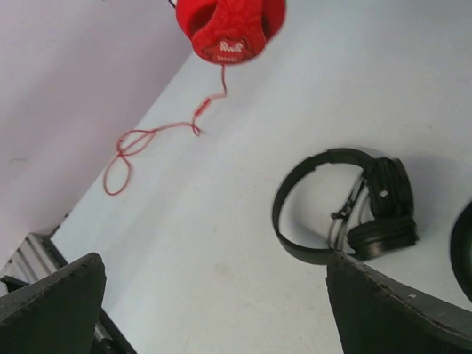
check: width of the black headphones near (383, 235) < 90 mm? True or false?
False
How far is the black headphones near (383, 235) from where the picture was taken in millimetres? Roughly is fine.
372 mm
How far from the black headphones near (383, 235) is the red headset near (229, 27) in millimetres? Roughly is fine.
238 mm
